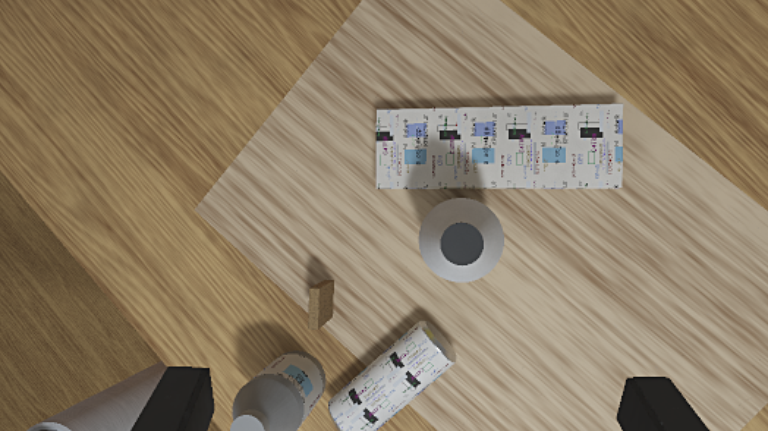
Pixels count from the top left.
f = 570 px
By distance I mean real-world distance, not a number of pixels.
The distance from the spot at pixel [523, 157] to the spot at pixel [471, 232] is 18.6 cm.
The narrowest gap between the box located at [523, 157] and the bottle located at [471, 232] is 1.2 cm.
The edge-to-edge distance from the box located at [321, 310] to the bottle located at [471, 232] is 10.7 cm.
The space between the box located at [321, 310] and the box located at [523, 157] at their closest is 10.8 cm.
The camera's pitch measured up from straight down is 7°.
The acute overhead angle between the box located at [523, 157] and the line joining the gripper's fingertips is 1°.
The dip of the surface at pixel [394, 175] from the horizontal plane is 0°.
